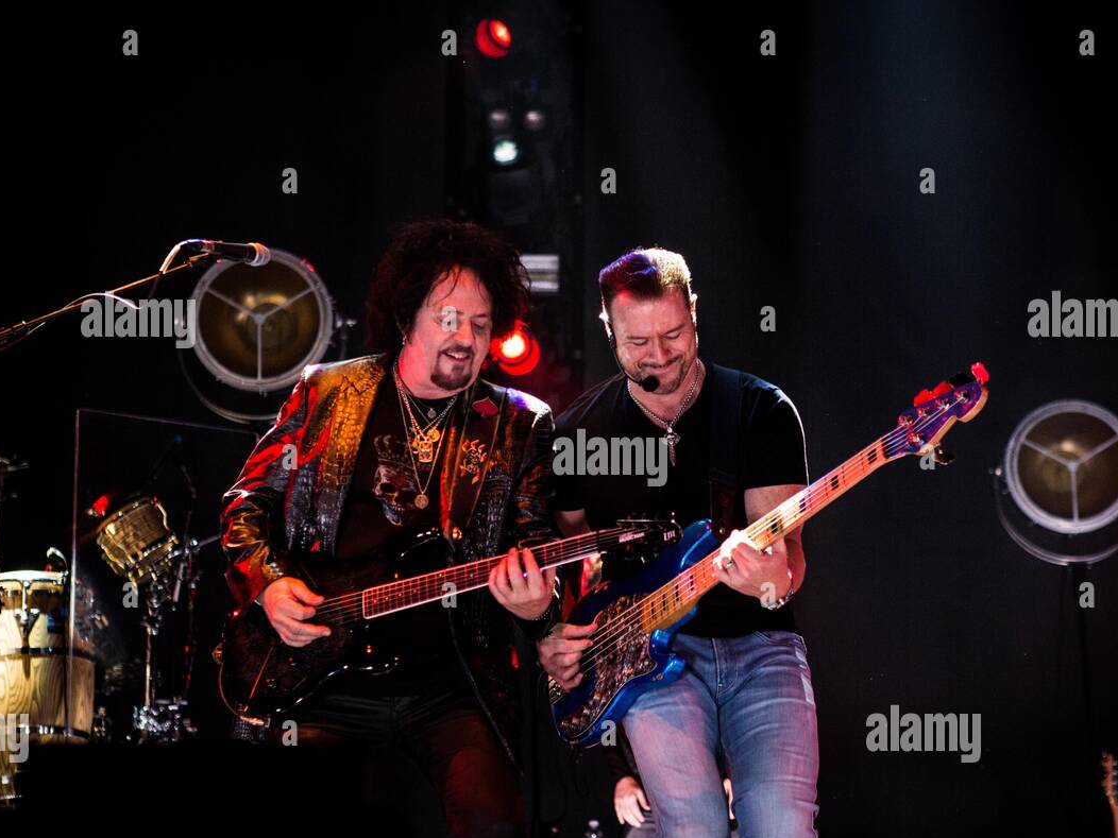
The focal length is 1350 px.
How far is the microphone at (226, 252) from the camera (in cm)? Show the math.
Opposite edges: (168, 253), (272, 252)
Real span parallel to the image plane ≈ 31.9 cm
Span in pixels = √((272 - 168)² + (253 - 252)²) = 104 px
Distance from the camera = focal length × real span / span in pixels = 1350 × 31.9 / 104 = 414.1 cm
